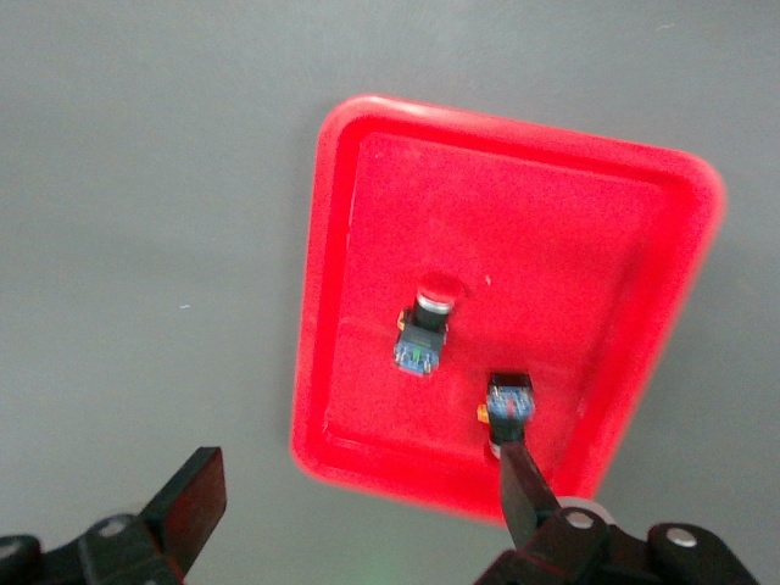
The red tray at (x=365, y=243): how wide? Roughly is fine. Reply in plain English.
27 cm wide.

